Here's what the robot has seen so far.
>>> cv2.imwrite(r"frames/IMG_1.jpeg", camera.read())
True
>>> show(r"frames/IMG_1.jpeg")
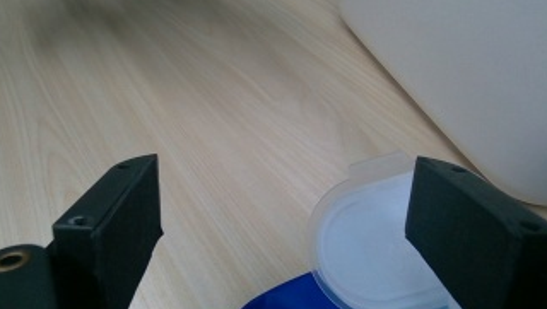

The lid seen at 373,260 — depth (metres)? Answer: 0.164 m.
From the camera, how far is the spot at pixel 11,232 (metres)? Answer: 0.221 m.
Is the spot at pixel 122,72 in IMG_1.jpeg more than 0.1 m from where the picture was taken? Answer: Yes.
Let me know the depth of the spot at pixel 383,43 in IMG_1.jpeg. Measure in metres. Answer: 0.280 m.
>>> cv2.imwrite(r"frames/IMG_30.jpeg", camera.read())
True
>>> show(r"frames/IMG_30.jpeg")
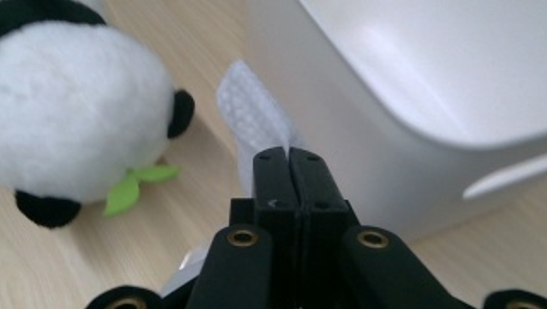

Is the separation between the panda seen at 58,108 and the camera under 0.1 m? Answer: No.
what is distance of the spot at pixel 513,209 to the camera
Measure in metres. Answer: 0.309 m.
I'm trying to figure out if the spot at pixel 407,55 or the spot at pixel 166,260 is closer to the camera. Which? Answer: The spot at pixel 166,260.
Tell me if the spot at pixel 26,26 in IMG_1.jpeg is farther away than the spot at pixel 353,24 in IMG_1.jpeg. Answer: Yes.
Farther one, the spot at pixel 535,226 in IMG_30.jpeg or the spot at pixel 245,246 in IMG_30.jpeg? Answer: The spot at pixel 535,226 in IMG_30.jpeg.
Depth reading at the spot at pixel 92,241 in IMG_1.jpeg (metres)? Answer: 0.063 m.
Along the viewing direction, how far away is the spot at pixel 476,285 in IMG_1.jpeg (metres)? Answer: 0.079 m.
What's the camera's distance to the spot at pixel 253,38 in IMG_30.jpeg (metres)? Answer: 0.330 m.
